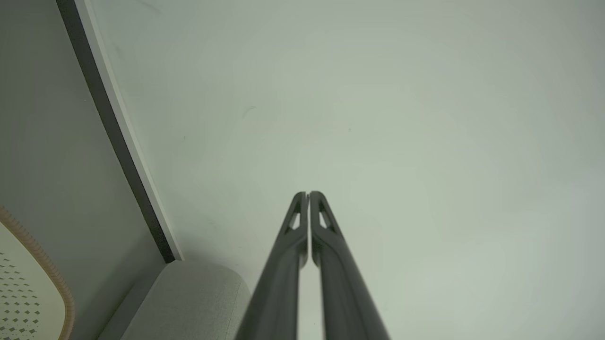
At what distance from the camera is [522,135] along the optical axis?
56.8 cm

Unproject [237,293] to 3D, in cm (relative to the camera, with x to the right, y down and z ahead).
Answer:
(-17.8, 31.1, 63.1)

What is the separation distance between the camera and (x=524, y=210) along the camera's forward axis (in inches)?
26.78

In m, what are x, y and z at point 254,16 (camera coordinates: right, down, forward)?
(-0.095, -0.334, 0.458)

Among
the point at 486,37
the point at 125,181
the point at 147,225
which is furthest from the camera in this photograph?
the point at 147,225

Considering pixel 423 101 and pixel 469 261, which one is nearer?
pixel 423 101

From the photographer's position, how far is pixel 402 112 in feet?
1.819

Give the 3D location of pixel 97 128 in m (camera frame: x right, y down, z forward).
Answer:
(-0.502, -0.130, 0.551)

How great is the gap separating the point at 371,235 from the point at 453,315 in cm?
62.6

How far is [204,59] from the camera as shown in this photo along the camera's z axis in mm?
500

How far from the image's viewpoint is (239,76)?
518 mm

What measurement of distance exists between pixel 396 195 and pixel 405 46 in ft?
1.276

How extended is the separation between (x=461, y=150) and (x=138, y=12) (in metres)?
0.813

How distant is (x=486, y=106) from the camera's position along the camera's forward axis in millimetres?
539

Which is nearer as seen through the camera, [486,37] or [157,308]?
[486,37]

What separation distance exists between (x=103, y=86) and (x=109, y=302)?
21.70 inches

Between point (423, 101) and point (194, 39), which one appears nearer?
point (194, 39)

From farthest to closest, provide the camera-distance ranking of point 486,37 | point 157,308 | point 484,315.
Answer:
point 484,315, point 157,308, point 486,37

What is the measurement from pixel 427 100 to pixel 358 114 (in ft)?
0.531

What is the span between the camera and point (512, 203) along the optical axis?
0.668 metres

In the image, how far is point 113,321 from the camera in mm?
535

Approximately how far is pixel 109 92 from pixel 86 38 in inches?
4.48

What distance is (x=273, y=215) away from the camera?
724 millimetres
